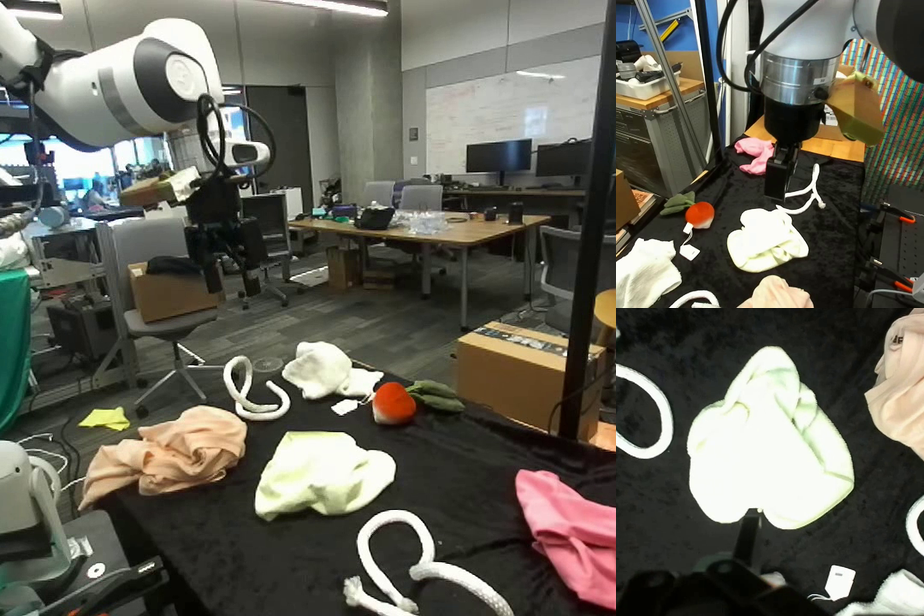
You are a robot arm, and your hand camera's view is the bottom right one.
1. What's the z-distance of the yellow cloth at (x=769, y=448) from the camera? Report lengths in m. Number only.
0.421
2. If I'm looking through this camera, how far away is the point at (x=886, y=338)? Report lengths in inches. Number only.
14.9
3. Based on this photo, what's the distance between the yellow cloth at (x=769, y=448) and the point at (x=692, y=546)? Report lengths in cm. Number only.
20.7
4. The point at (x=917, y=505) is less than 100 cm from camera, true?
yes
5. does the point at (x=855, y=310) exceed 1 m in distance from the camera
no
